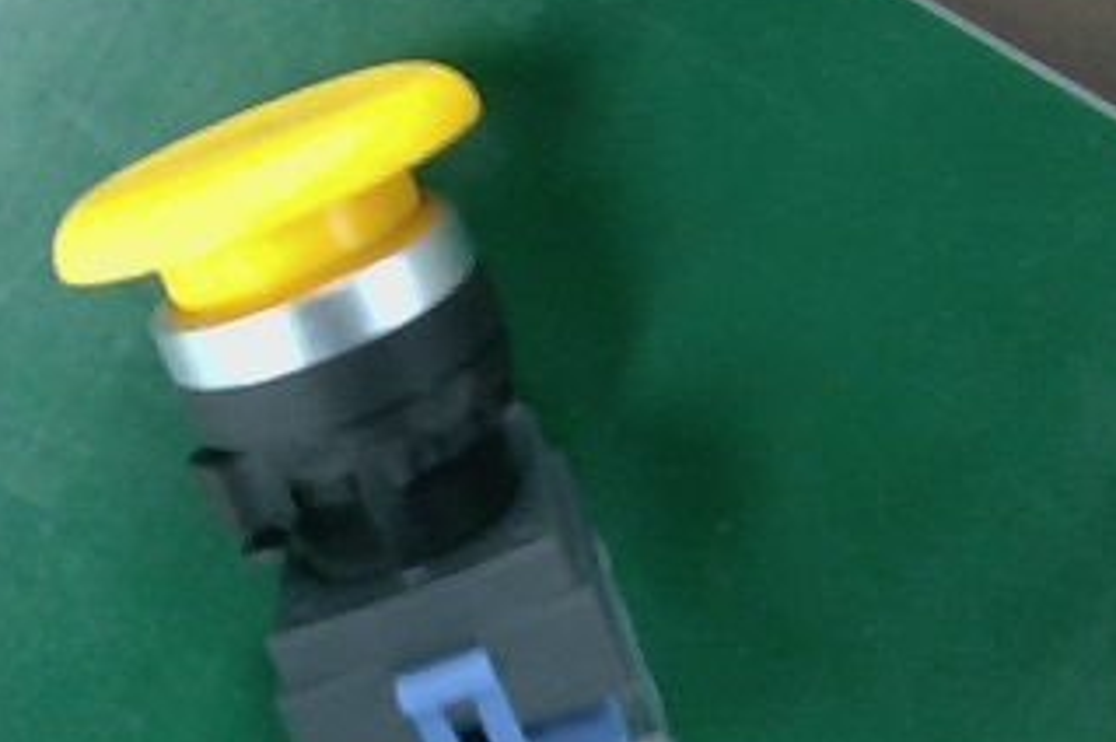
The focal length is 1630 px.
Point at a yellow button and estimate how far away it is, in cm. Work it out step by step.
Position in the image: (292, 194)
Endpoints: (97, 282), (476, 111)
Size in the image = √((476 - 97)² + (282 - 111)²) = 416 px
Physical size ≈ 3.7 cm
Depth = focal length · physical size / size in the image = 1630 · 3.7 / 416 = 14.5 cm
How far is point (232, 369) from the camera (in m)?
0.141
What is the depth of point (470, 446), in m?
0.144
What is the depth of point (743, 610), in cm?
17.0
